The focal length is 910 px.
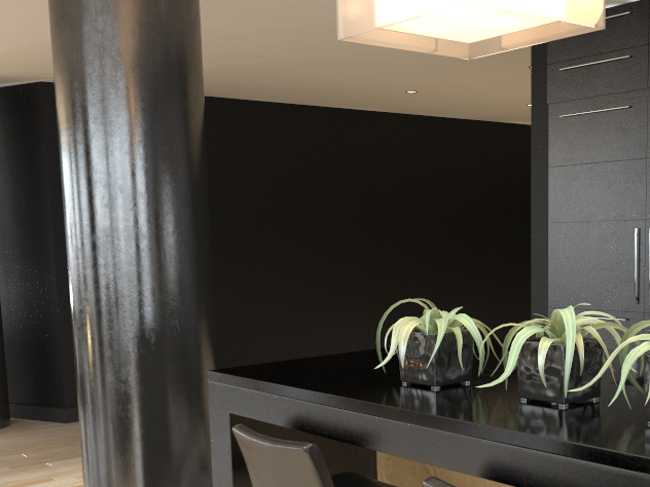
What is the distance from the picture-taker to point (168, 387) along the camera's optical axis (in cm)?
381

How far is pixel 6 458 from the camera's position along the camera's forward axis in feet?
20.7

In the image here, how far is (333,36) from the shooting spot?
19.7 feet

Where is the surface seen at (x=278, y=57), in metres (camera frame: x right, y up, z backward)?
(-0.32, 1.30, -6.66)

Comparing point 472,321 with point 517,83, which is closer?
point 472,321

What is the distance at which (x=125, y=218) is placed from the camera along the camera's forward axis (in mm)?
3730

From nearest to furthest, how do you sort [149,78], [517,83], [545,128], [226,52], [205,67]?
[149,78], [545,128], [226,52], [205,67], [517,83]

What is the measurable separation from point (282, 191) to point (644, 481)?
7.38 metres

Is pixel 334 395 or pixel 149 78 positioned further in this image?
pixel 149 78

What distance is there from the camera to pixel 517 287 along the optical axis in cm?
1083

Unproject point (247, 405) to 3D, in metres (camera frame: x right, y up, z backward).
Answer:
(-0.23, -0.48, -2.67)

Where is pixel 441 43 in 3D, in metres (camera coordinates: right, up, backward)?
(0.38, 0.63, -3.00)

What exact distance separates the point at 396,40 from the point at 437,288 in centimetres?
731

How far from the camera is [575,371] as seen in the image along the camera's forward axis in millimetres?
2073

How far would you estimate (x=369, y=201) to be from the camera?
9.47m

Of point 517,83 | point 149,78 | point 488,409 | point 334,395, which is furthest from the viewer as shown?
point 517,83

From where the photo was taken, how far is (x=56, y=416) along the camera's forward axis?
7549 millimetres

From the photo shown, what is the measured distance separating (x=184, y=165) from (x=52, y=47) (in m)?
0.68

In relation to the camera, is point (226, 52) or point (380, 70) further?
point (380, 70)

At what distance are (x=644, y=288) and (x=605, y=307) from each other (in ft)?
0.96

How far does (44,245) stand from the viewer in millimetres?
7561

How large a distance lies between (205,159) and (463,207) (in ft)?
21.2

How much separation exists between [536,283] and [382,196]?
3946 millimetres
